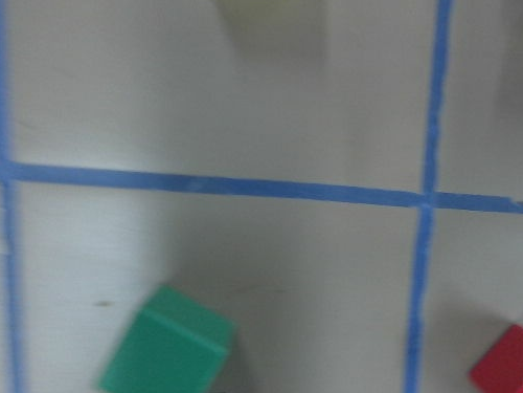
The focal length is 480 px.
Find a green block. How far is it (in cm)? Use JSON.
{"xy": [173, 349], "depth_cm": 24.6}
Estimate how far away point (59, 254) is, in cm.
28.0
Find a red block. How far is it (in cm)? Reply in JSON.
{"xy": [522, 363], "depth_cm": 28.9}
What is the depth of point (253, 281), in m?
0.296
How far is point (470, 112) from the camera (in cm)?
29.7
